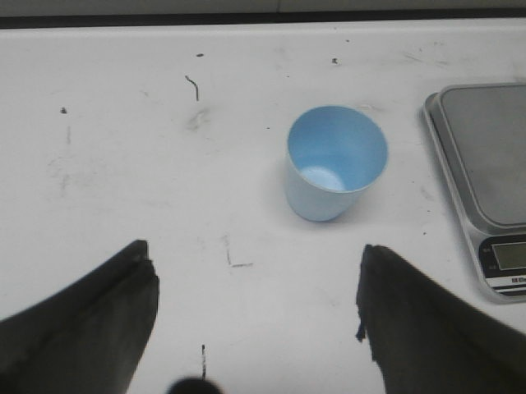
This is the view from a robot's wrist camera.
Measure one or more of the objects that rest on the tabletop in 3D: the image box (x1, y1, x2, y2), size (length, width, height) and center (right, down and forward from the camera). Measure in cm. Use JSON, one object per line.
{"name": "light blue cup", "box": [285, 106, 388, 222], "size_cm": [7.7, 7.3, 7.8], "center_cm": [5.4, -2.1, 33.2]}

